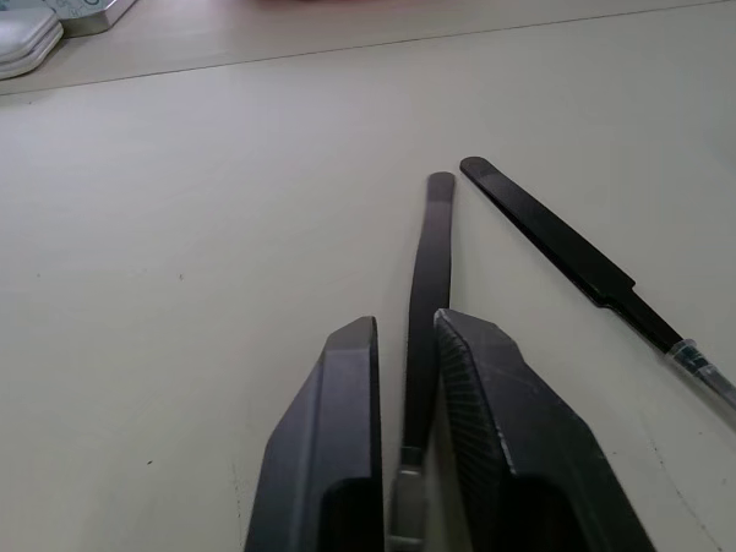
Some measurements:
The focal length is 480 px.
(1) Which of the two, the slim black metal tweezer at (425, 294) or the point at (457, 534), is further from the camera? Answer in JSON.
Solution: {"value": "slim black metal tweezer at (425, 294)"}
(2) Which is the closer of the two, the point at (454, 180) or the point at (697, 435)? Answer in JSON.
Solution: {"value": "point at (697, 435)"}
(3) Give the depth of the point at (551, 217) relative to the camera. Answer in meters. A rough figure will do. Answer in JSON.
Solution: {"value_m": 0.13}
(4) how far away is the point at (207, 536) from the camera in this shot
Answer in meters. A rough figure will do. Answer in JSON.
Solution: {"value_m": 0.08}
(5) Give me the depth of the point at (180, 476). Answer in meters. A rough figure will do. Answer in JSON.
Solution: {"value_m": 0.09}
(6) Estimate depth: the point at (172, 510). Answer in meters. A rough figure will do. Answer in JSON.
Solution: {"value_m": 0.08}
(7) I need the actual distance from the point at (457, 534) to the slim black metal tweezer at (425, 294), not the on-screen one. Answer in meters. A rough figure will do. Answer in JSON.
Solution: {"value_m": 0.05}
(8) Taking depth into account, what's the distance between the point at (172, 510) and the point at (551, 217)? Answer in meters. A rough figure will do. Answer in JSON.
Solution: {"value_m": 0.11}
